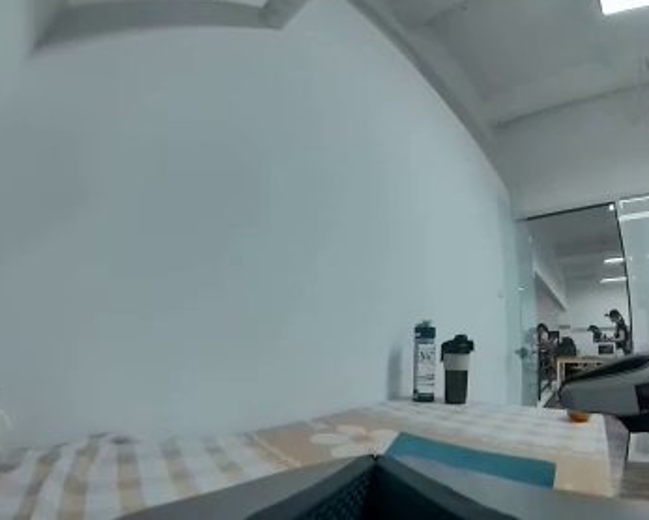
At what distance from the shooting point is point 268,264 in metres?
0.655

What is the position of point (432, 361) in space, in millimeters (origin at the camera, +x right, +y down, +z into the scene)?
(341, 322, 806)

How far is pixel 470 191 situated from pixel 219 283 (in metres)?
1.617

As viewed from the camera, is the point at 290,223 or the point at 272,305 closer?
the point at 272,305

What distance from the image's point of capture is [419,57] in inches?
74.13

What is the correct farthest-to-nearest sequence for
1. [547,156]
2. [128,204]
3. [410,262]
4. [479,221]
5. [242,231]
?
1. [547,156]
2. [479,221]
3. [410,262]
4. [242,231]
5. [128,204]

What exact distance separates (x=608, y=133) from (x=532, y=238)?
4.718 feet

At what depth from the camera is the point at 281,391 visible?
60.1 centimetres

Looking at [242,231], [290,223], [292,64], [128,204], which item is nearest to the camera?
[128,204]

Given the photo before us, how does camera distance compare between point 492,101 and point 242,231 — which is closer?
point 242,231

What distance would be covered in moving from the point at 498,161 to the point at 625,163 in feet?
4.372

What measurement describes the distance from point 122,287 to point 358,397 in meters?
0.634

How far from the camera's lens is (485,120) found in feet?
8.755

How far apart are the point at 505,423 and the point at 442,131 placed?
60.52 inches

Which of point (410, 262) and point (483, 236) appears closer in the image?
point (410, 262)

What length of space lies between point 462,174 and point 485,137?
1463mm

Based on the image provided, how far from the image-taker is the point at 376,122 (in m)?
1.061

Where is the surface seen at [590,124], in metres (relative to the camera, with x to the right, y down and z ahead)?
(2.617, -1.563, 2.054)

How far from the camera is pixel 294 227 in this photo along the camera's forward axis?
723mm

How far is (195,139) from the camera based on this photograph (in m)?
0.600

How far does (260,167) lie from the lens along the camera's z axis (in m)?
0.694

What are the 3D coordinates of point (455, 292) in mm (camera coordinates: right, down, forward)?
(626, 147, 1247)

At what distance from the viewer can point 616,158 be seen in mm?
1846
